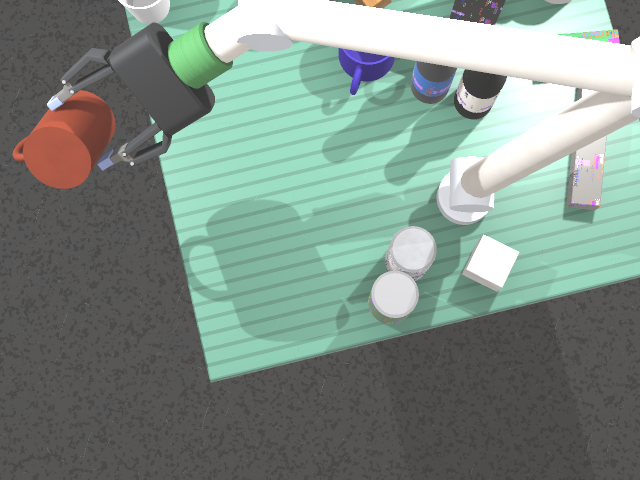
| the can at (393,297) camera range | 160 centimeters |
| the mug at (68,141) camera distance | 137 centimeters |
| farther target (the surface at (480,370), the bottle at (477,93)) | The surface at (480,370) |
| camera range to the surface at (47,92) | 246 centimeters |
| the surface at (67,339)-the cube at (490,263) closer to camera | The cube at (490,263) |
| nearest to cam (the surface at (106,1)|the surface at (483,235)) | The surface at (483,235) |
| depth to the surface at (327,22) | 124 centimeters |
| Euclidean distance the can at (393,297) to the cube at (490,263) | 17 centimeters |
